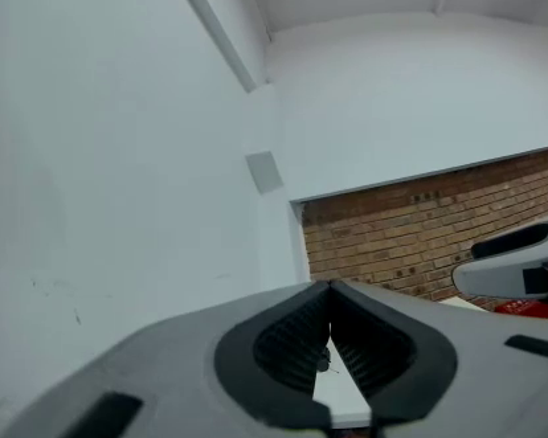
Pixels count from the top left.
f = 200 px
What is the distance between the camera and the point at (445, 23), in inches?
33.0 in
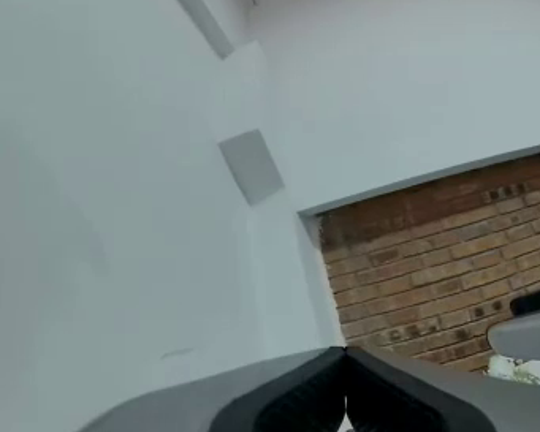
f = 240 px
What is the distance between the camera and the point at (412, 391), in inches?
2.1 in
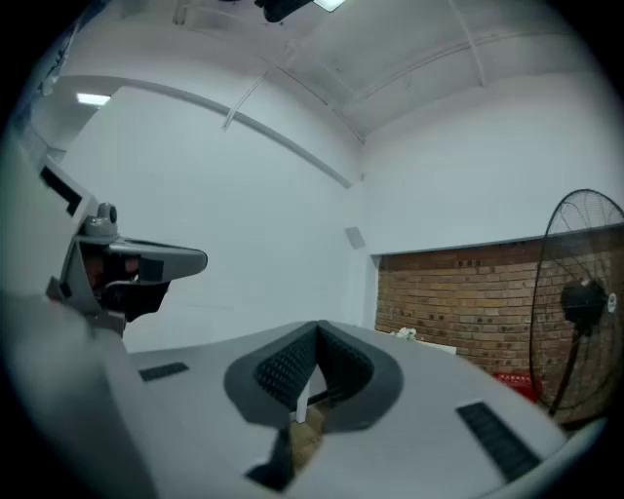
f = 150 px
What is the distance between the camera and the point at (347, 223), in inches?
53.4 in
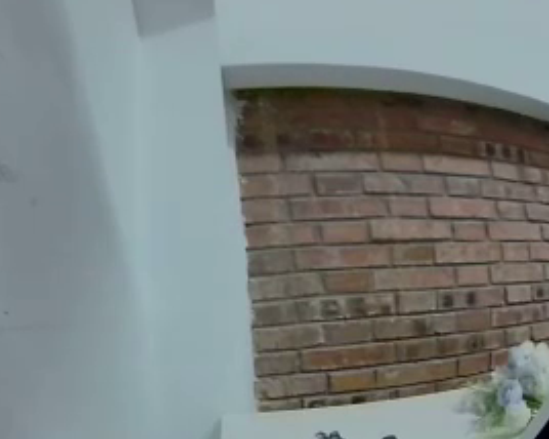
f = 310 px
What is the distance between the camera and the point at (392, 134), in inches?
32.4 in
